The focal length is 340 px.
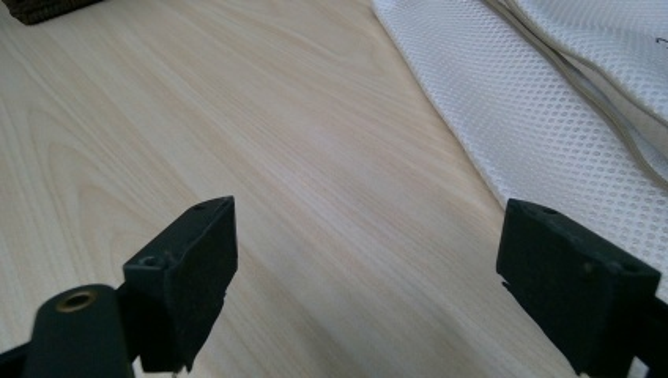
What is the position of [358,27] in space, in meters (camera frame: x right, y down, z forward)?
(0.017, -0.112, 0.238)

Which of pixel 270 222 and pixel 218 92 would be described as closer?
pixel 270 222

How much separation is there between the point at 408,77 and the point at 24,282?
0.686ft

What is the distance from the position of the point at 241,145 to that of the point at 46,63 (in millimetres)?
171

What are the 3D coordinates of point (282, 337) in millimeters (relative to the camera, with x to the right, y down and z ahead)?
(-18, 53, 121)

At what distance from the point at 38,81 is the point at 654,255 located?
1.109 ft

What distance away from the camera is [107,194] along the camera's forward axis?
0.163m

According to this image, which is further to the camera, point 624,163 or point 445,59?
point 445,59

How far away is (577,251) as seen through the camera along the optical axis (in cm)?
6.9

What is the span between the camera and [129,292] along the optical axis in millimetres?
62

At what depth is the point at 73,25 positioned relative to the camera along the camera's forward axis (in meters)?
0.260

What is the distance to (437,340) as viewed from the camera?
0.117m

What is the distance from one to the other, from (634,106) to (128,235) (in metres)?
0.228

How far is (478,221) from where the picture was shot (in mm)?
144

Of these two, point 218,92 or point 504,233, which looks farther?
point 218,92

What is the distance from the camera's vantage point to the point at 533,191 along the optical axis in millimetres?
147

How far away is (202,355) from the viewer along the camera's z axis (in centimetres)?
11.9
